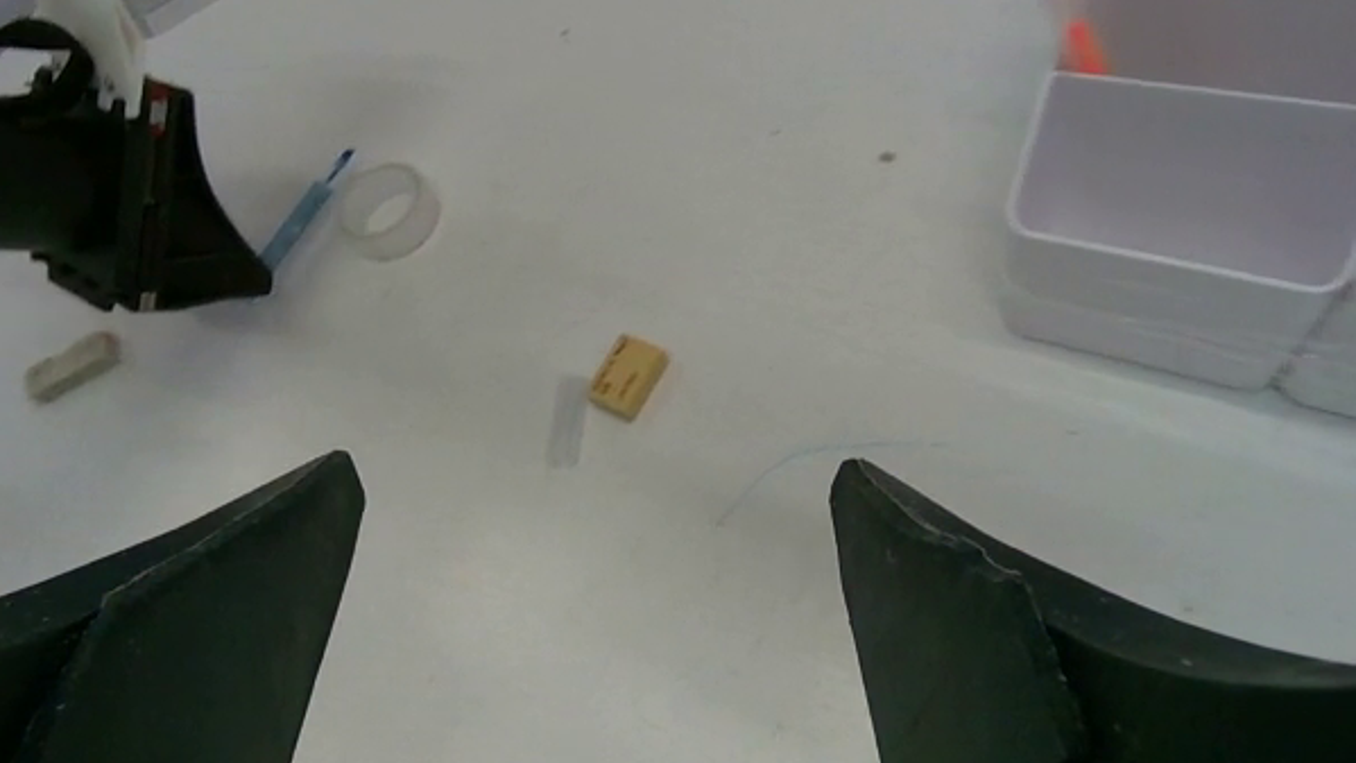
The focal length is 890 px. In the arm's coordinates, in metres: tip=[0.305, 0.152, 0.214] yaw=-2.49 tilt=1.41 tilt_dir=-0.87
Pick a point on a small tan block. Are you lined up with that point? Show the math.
Small tan block: pixel (634, 365)
Where the gripper would land, going straight down: (790, 688)
Error right in the picture ~ -0.053 m
Error up in the picture ~ 0.132 m
Picture right, in the arm's axes = (cos(yaw), sin(yaw)) = (cos(-2.49), sin(-2.49)) = (-0.795, -0.606)
Picture up, in the arm's axes = (-sin(yaw), cos(yaw)) = (0.606, -0.795)
Move = error right * picture right + error up * picture up = -0.053 * (-0.795, -0.606) + 0.132 * (0.606, -0.795) = (0.122, -0.073) m
Goal = tip + move = (0.305, 0.152) + (0.122, -0.073) = (0.427, 0.079) m
Length of the move = sqrt(0.122**2 + (-0.073)**2) = 0.142 m
Lined up (within 0.02 m)? 0.142 >= 0.02, so no
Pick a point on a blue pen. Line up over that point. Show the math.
Blue pen: pixel (318, 195)
Where the gripper would land, going straight down: (790, 688)
Error right in the picture ~ -0.243 m
Error up in the picture ~ 0.280 m
Picture right, in the arm's axes = (cos(yaw), sin(yaw)) = (cos(-2.49), sin(-2.49)) = (-0.795, -0.606)
Picture up, in the arm's axes = (-sin(yaw), cos(yaw)) = (0.606, -0.795)
Move = error right * picture right + error up * picture up = -0.243 * (-0.795, -0.606) + 0.280 * (0.606, -0.795) = (0.363, -0.075) m
Goal = tip + move = (0.305, 0.152) + (0.363, -0.075) = (0.668, 0.077) m
Length of the move = sqrt(0.363**2 + (-0.075)**2) = 0.371 m
Lined up to begin with (within 0.02 m)? 0.371 >= 0.02, so no
